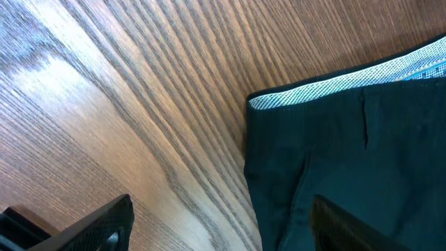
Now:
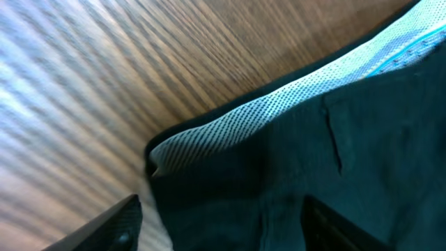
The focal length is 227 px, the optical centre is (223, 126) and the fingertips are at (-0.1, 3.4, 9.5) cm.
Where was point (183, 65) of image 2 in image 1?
[277, 53]
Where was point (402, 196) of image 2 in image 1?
[414, 180]
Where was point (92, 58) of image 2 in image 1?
[230, 41]
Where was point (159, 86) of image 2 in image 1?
[260, 64]
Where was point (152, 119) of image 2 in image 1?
[251, 82]
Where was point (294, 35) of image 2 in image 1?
[350, 45]
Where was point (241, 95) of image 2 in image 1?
[307, 78]
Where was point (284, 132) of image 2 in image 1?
[331, 107]
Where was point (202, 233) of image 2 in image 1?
[262, 164]
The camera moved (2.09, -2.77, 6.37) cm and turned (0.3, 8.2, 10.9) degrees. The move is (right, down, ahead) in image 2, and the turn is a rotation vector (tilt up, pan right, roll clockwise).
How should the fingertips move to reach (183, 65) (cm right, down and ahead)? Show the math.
Match in image 1: (277, 53)
Lens distortion: small
Corrected for the turn = (277, 53) rotated by (-0.3, -8.2, -10.9) degrees = (229, 50)
Parallax in x = 229 - 183 = 46 px
Pixels from centre = 229 - 223 = 6 px
Depth = (focal length * move right - pixels from centre * move ahead) / parallax = (227 * 2.09 - 6 * 6.37) / 46 = (474.43 - 38.22) / 46 = 436.21 / 46 = 9.5 cm
Right of the camera = (x - centre x) * depth / focal length = (183 - 223) * 9.5 / 227 = -1.7 cm
Down from the camera = (y - centre y) * depth / focal length = (65 - 126) * 9.5 / 227 = -2.6 cm
From the fingertips = (right, down, depth) - fingertips = (-1.7, -2.6, 9.5) - (-0.1, 3.4, 9.5) = (-1.6, -6.0, 0.0) cm
Between the fingers? no
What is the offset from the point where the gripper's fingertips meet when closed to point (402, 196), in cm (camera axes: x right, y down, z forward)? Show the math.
Match in image 1: (414, 180)
Lens distortion: small
Corrected for the turn = (414, 180) rotated by (-0.3, -8.2, -10.9) degrees = (370, 145)
Parallax in y = 145 - 196 = -51 px
Pixels from centre = 145 - 126 = 19 px
Depth = (focal length * move down - pixels from centre * move ahead) / parallax = (227 * (-2.77) - 19 * 6.37) / (-51) = (-628.79 - 121.03) / (-51) = -749.82 / (-51) = 14.7 cm
Right of the camera ≈ 11.8 cm
Down from the camera ≈ 4.7 cm
From the fingertips = (right, down, depth) - fingertips = (11.8, 4.7, 14.7) - (-0.1, 3.4, 9.5) = (11.9, 1.3, 5.2) cm
Between the fingers? no
